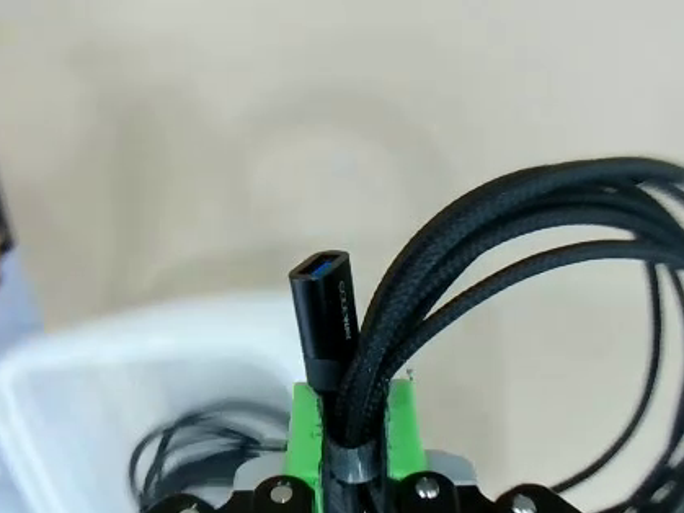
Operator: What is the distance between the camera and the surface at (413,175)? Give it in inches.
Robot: It's about 14 inches away.
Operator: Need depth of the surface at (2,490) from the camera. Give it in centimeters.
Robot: Roughly 182 centimeters from the viewpoint.
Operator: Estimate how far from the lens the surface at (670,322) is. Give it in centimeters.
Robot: 35 centimeters or so.
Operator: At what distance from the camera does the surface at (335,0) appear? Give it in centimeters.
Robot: Its depth is about 32 centimeters.
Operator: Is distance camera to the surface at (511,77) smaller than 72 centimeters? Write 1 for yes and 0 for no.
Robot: 1
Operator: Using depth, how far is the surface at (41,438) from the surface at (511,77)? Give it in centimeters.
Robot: It's about 37 centimeters.
